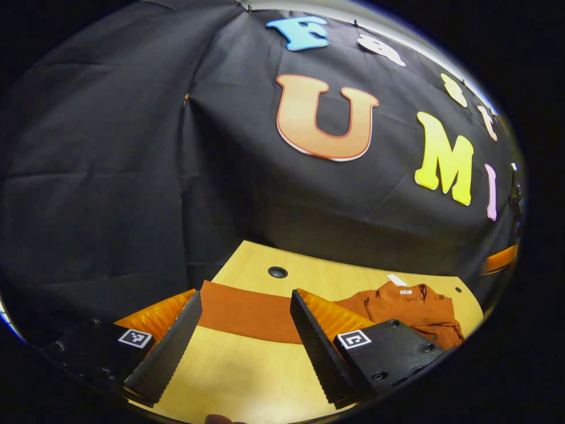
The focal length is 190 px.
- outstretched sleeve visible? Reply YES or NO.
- YES.
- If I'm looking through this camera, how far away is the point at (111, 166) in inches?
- About 12.0 inches from the camera.
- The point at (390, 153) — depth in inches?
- The camera is 18.4 inches from the point at (390, 153).
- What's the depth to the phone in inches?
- No phone in view, so I can't say.
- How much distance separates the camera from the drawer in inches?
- I can't find the drawer in this picture.
